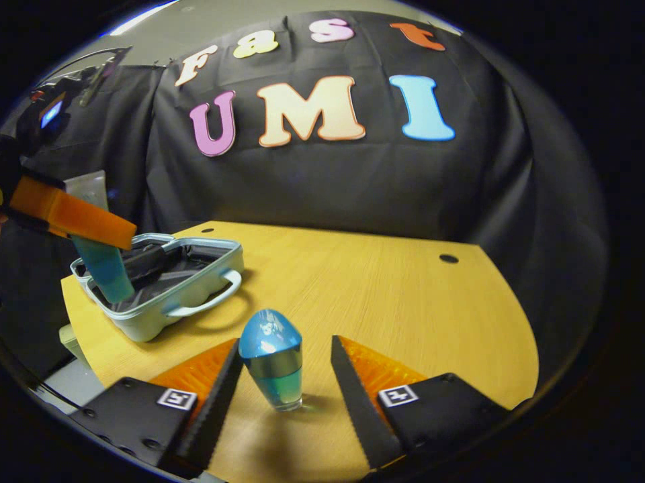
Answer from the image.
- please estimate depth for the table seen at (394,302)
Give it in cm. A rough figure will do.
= 38
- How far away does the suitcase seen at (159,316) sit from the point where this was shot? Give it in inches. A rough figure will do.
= 10
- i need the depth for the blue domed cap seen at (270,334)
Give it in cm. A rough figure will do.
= 11
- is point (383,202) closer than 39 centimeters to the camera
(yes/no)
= No
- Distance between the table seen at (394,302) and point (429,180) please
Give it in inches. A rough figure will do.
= 18
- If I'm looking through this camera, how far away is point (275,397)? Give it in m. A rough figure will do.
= 0.12
